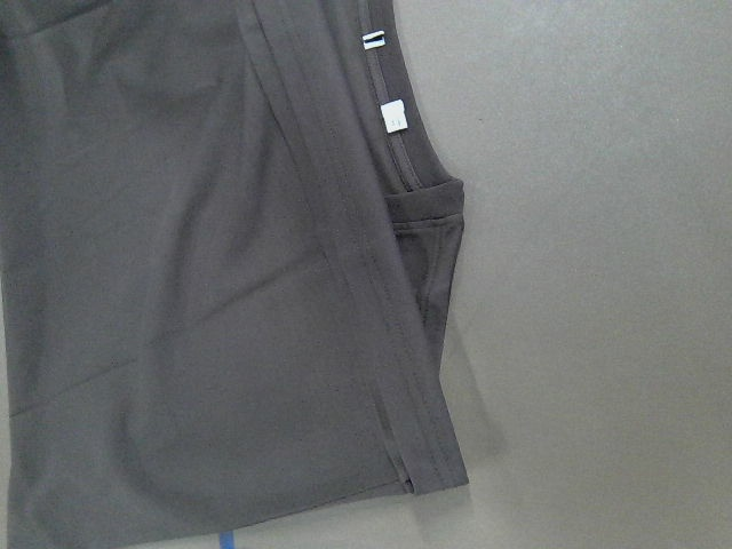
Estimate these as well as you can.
Distance from camera to the point at (167, 255): does it exceed 0.8 metres?
no
Which sits closer to the camera, the point at (498, 407) or the point at (161, 299), in this frame? Answer in a sentence.
The point at (498, 407) is closer.
Now find how far the point at (161, 299) is from the point at (339, 81). Tell me briefly.
roughly 0.182 metres
Are the camera and the point at (339, 81) more than 0.7 metres apart?
no
